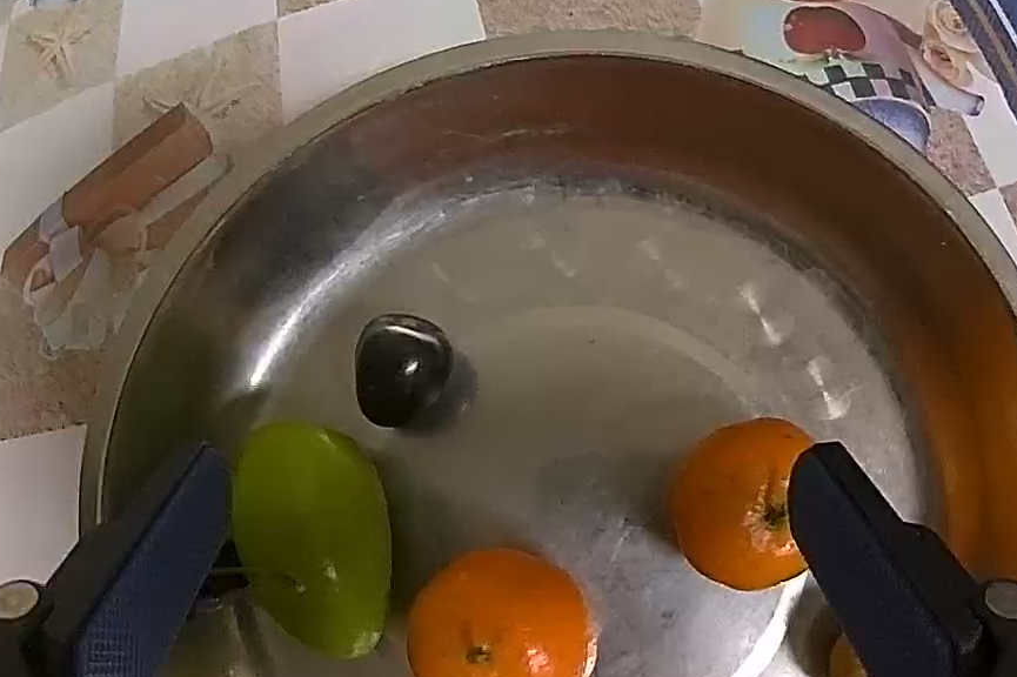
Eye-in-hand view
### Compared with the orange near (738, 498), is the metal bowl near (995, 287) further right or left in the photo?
Right

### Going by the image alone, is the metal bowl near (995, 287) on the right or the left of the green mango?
Right

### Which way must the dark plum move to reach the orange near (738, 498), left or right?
Right

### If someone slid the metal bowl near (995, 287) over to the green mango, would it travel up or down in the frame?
Down

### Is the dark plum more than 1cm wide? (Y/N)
Y

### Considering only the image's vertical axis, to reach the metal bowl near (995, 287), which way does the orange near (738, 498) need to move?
Up

